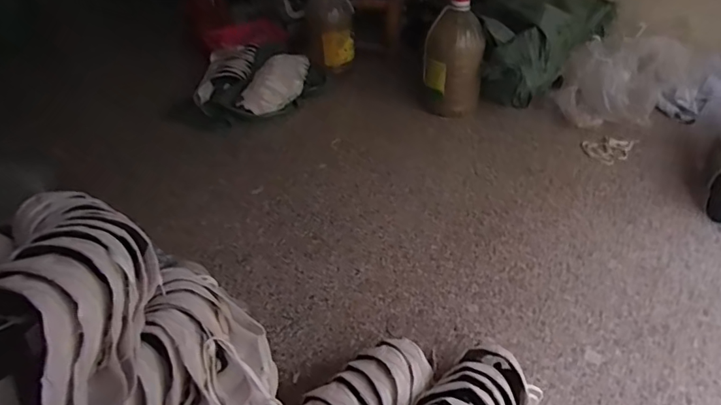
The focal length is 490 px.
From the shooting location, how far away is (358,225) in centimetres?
122.7

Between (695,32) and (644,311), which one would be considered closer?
(644,311)

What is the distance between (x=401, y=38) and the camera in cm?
196.0

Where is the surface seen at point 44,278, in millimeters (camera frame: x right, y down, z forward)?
(-301, 72, 462)

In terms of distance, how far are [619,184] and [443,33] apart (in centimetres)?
69.1

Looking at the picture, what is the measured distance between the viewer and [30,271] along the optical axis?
18.55 inches

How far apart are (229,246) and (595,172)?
1.036m

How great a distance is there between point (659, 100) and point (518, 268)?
3.228ft

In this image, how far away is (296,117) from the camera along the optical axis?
5.317ft

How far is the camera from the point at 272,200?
4.214ft

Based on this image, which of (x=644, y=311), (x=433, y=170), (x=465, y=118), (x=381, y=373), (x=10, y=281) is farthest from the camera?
(x=465, y=118)

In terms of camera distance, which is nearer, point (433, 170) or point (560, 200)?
point (560, 200)

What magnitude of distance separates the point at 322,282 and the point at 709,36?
178.9 cm

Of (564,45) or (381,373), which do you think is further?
(564,45)

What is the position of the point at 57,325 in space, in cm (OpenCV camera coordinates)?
(-28.1, 11.4, 45.1)

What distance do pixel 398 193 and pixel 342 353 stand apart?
20.49 inches

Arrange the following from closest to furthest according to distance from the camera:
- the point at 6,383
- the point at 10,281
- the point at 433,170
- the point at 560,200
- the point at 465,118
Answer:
1. the point at 10,281
2. the point at 6,383
3. the point at 560,200
4. the point at 433,170
5. the point at 465,118

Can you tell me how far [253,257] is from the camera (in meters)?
1.133

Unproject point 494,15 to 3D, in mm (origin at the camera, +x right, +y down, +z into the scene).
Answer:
(476, -664, 1726)

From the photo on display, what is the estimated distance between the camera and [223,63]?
162.3cm

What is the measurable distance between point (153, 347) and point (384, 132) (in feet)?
3.901

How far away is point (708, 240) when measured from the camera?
1175 millimetres

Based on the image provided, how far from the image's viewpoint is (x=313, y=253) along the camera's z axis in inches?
45.47
